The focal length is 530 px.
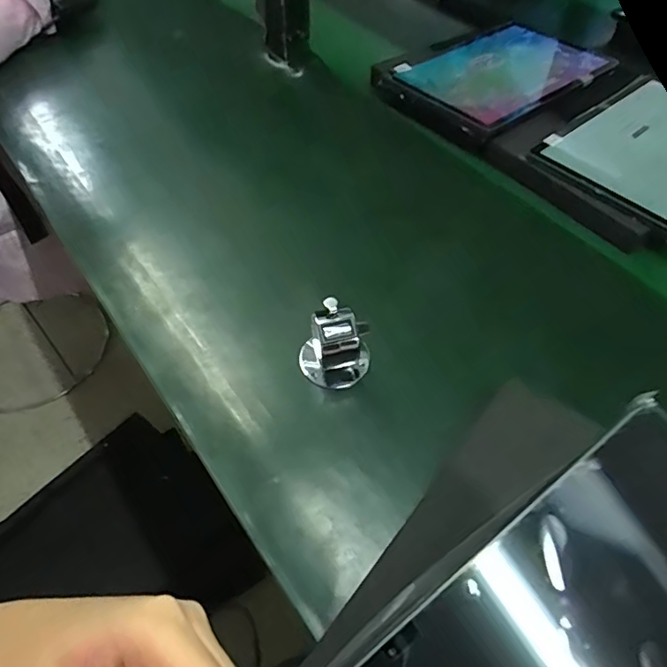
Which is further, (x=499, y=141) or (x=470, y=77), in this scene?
(x=470, y=77)

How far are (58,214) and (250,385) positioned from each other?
1.014ft

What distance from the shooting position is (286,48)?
697 mm

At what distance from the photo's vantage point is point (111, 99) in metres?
0.672

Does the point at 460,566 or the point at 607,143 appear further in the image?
the point at 607,143

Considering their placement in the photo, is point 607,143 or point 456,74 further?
point 456,74

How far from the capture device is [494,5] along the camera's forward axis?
1.053m

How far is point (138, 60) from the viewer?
0.737 metres

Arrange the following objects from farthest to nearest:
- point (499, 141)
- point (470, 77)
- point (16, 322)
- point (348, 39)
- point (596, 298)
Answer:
point (16, 322), point (348, 39), point (470, 77), point (499, 141), point (596, 298)

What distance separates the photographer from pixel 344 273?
18.96 inches

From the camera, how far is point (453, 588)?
166mm

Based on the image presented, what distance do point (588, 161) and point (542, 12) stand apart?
674mm

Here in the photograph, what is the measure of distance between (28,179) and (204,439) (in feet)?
1.266

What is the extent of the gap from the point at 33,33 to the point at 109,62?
0.393ft

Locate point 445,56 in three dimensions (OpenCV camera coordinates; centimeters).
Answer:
(14.5, -36.1, 68.8)

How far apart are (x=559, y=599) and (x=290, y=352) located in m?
0.294

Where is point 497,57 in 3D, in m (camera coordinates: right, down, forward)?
(0.210, -0.354, 0.678)

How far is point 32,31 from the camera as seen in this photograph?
739mm

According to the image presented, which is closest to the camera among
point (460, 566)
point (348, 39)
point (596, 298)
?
point (460, 566)

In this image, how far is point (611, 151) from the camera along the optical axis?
0.571 metres

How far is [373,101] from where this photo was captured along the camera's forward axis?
25.87 inches

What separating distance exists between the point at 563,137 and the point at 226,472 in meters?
0.496

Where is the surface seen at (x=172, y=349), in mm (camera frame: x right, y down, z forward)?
(-130, 13, 427)
